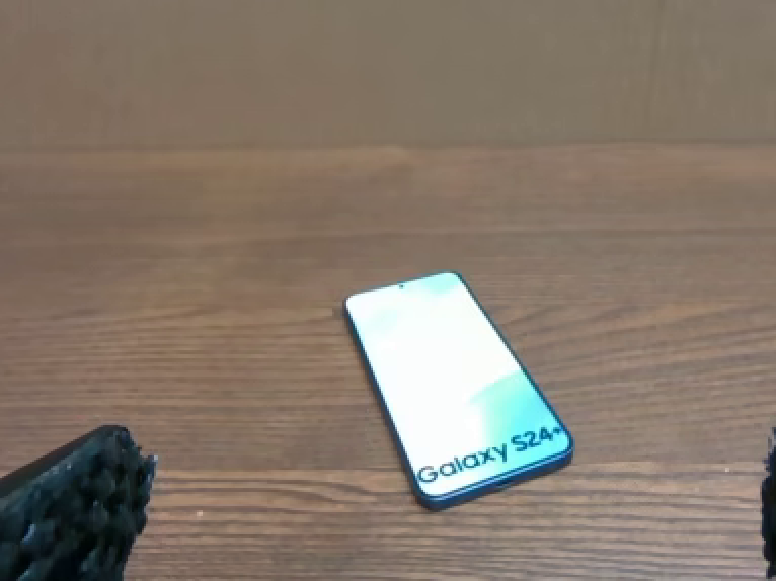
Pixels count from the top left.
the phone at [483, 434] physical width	7.3 cm
